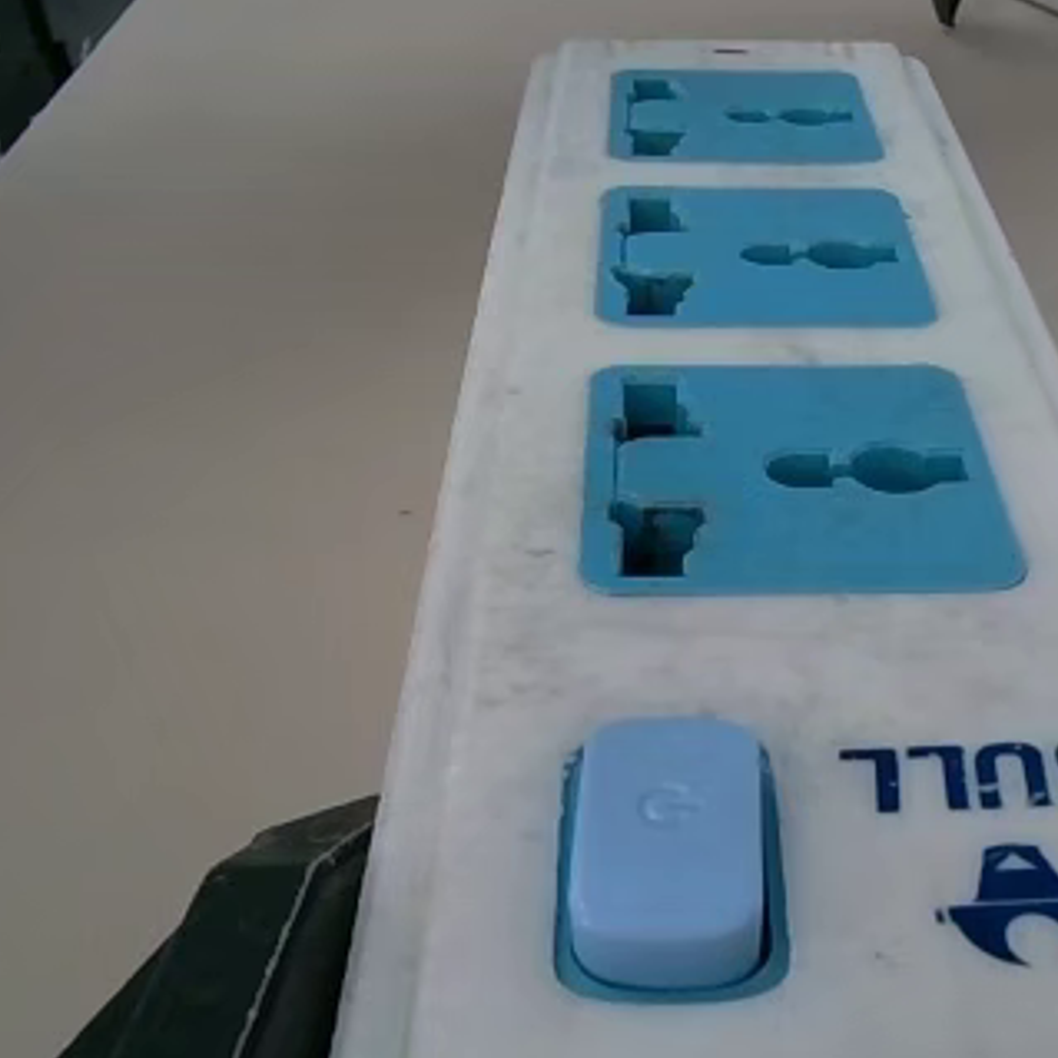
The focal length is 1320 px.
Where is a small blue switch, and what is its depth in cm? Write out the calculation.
Location: (668, 854)
Endpoints: (568, 854), (764, 854)
Apparent size = 764 - 568 = 196 px
Physical size ≈ 1.1 cm
Depth = focal length · physical size / apparent size = 1320 · 1.1 / 196 = 7.4 cm
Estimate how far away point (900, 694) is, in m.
0.085
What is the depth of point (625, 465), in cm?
10.7
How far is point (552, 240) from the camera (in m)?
0.141
